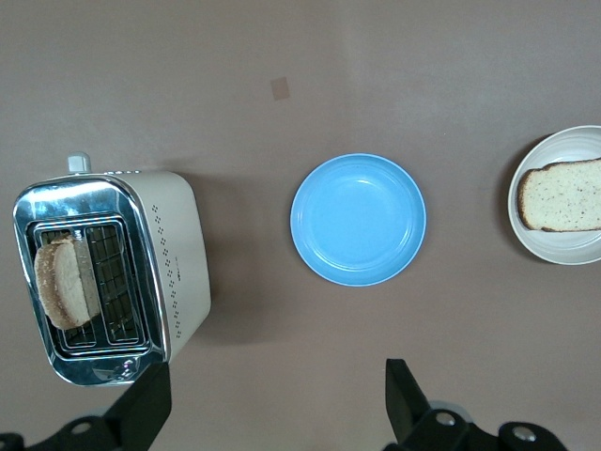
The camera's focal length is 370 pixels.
**In standard image coordinates, is the x value of the toaster less than half the image width?
[A] yes [B] no**
[A] yes

**Which way should the camera turn, left or right, for the toaster to leave the frame before whatever is at the centre of the current view does?
[A] right [B] left**
[A] right

